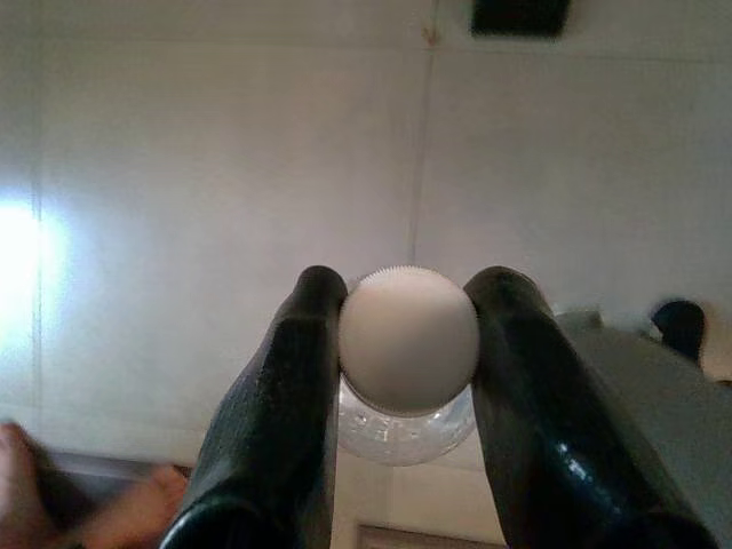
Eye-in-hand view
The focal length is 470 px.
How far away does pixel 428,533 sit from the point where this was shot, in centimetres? Looks like 68.4cm.
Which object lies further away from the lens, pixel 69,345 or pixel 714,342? The more distant is pixel 69,345.
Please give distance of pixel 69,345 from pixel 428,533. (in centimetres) About 63.4cm, straight-line.
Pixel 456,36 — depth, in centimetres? It's 62.6cm away.
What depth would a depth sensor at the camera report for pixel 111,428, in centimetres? Depth: 75.7cm.
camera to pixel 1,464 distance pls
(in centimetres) About 72.4cm from the camera.
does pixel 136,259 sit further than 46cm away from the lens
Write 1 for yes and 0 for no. 1
